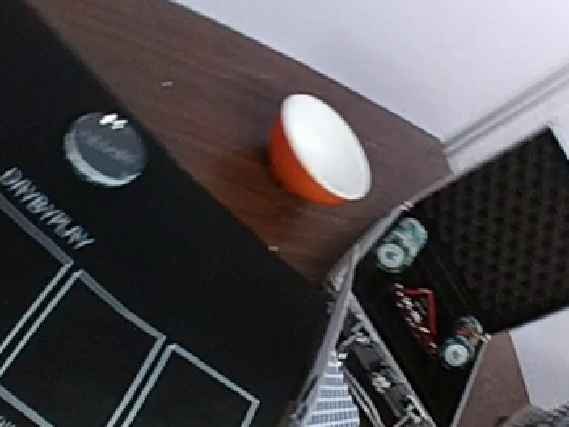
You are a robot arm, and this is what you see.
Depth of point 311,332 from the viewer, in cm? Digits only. 41.9
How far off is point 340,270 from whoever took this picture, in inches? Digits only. 19.8
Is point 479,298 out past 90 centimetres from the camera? no
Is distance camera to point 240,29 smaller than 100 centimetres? yes
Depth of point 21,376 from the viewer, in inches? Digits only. 10.5
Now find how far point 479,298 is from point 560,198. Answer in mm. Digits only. 172
